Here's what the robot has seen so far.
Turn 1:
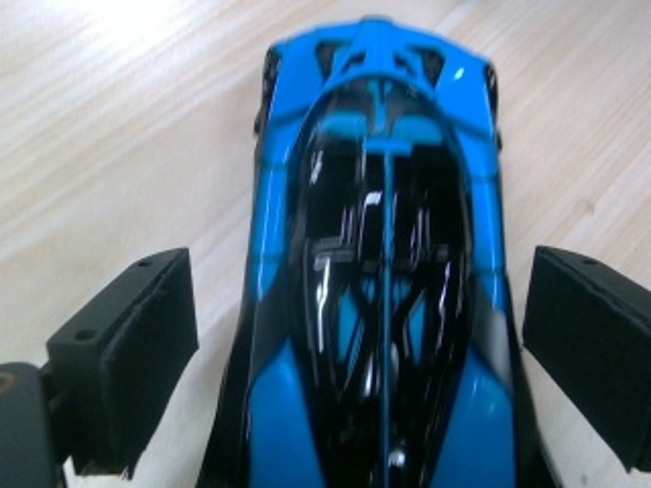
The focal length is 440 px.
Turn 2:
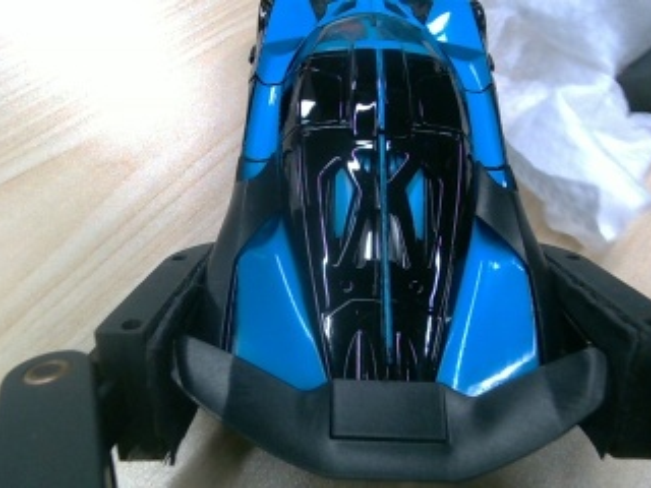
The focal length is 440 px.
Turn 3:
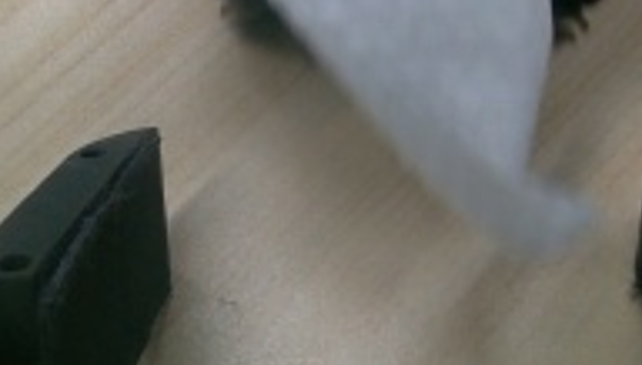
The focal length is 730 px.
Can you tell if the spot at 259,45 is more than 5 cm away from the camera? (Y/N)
Y

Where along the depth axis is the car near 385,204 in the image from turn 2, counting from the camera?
7.6 cm

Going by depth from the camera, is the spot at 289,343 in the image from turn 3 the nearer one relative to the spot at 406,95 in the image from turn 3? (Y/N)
N

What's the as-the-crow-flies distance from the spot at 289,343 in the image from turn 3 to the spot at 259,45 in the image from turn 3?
5.2 cm

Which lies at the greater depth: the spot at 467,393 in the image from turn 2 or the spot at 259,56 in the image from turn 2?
the spot at 259,56 in the image from turn 2

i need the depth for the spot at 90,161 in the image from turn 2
13.1 cm

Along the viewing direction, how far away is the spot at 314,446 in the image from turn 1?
7.5 cm

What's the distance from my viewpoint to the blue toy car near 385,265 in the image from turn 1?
8.4 cm

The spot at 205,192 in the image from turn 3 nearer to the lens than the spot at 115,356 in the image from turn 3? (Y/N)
N

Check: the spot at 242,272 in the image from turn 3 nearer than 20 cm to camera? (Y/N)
Y

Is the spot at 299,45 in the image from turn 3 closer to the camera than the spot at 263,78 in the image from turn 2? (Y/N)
N

